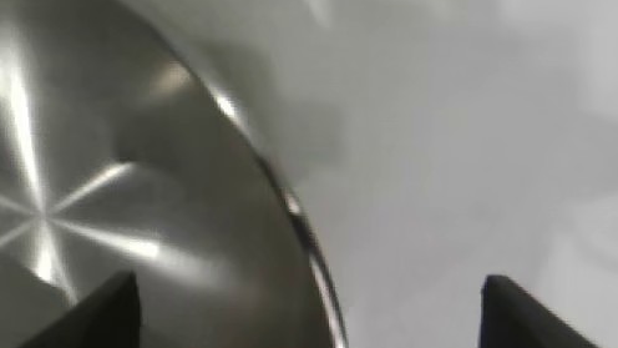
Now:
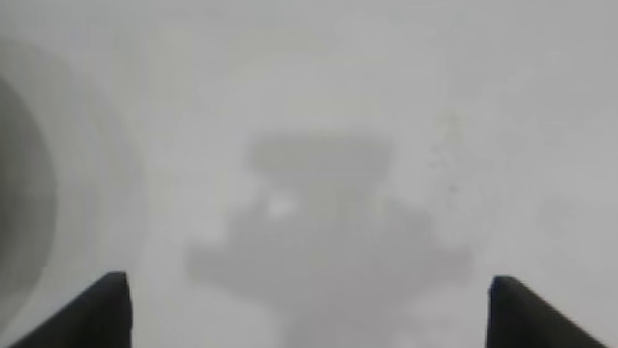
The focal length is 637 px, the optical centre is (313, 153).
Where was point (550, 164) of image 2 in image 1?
out of view
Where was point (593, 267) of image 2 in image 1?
out of view
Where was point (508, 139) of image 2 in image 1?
out of view
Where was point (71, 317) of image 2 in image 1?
on the gripper
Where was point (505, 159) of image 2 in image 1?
out of view
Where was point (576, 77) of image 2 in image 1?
out of view
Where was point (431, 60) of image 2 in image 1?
out of view
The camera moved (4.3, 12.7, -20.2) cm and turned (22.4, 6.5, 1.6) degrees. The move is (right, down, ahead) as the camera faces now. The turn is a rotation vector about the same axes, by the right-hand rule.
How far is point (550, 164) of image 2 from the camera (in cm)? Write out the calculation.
Match in image 1: out of view, so can't triangulate
Estimated depth ≈ 41.1 cm
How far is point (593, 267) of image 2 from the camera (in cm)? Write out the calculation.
Match in image 1: out of view, so can't triangulate
Estimated depth ≈ 40.5 cm
